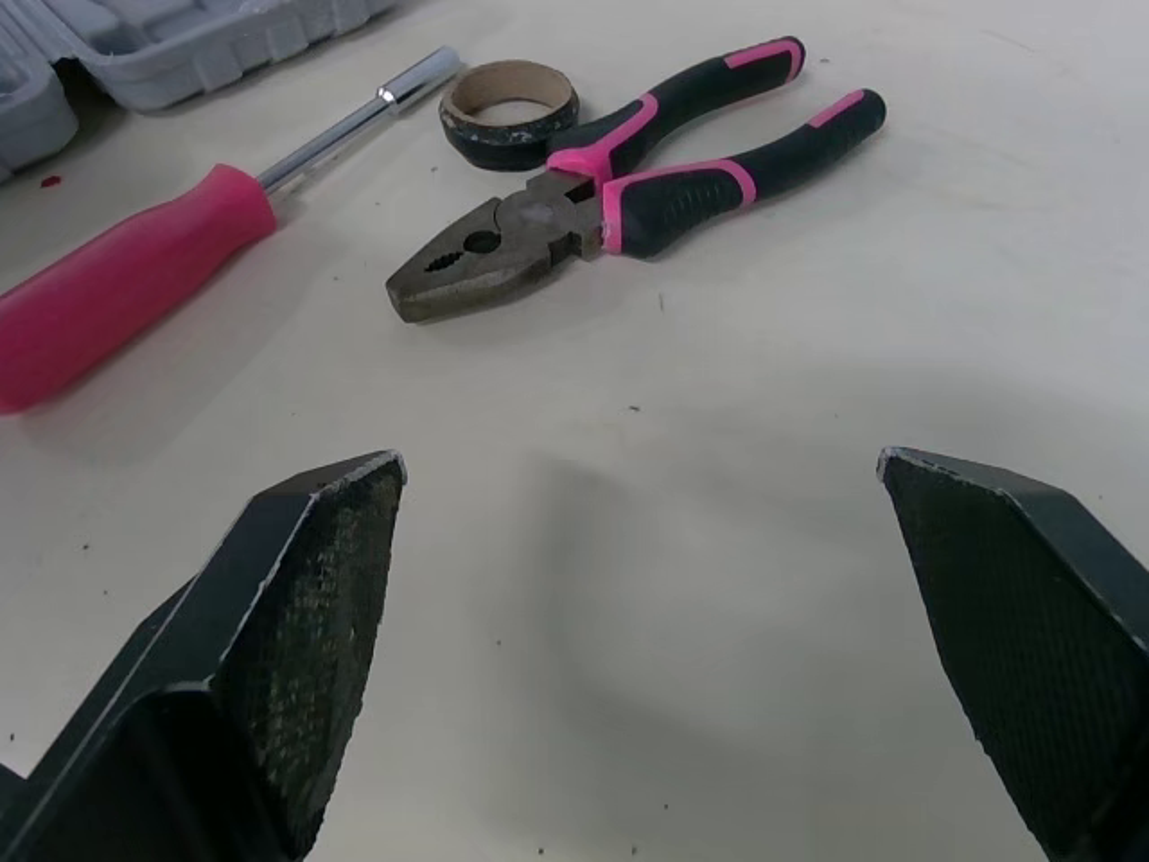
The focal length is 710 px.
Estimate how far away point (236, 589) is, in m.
0.060
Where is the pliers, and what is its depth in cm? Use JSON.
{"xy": [584, 207], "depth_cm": 18.3}
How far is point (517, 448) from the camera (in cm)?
15.4
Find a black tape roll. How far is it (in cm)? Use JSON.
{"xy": [489, 144], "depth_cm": 20.6}
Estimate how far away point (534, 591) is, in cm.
13.5
